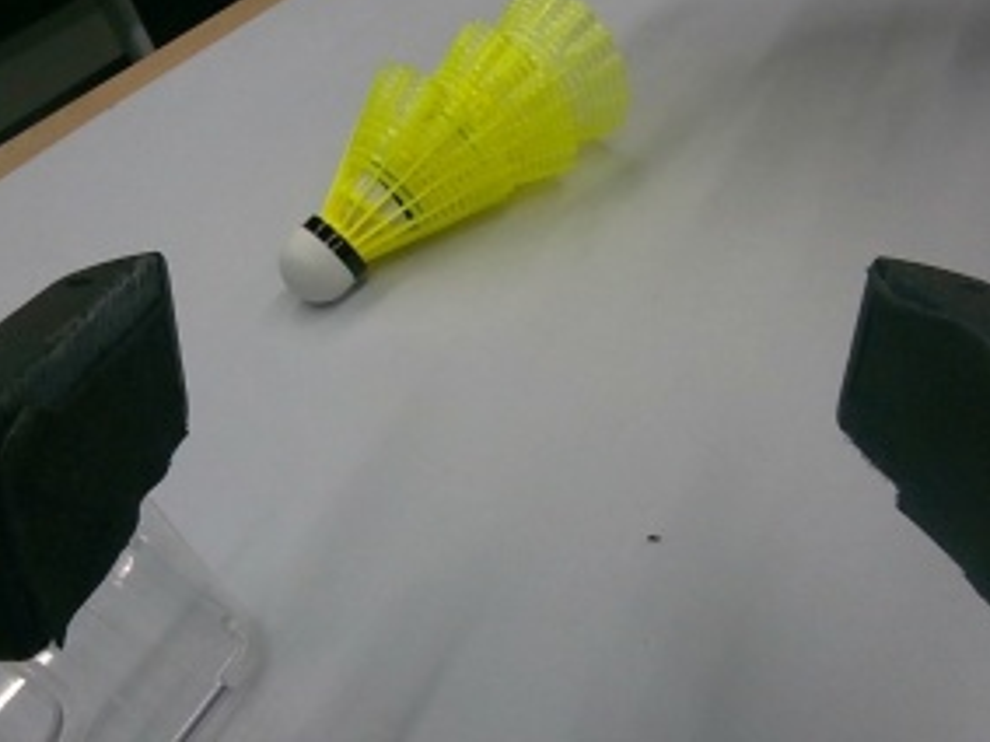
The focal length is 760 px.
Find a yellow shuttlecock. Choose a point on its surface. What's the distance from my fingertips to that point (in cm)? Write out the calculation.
Where the fingertips would meet: at (527, 365), depth ≈ 11.2 cm
Yellow shuttlecock: at (470, 131), depth ≈ 26.0 cm
Forward = object depth − fingertip depth = 26.0 − 11.2 = 14.8 cm
Right of the fingertips ≈ -0.5 cm
Down from the fingertips ≈ -7.1 cm
Distance = √(forward² + right² + down²) = √(14.8² + (-0.5)² + (-7.1)²) = 16.4 cm
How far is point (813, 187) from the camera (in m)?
0.260
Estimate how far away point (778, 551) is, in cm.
16.9
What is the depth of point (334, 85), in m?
0.401
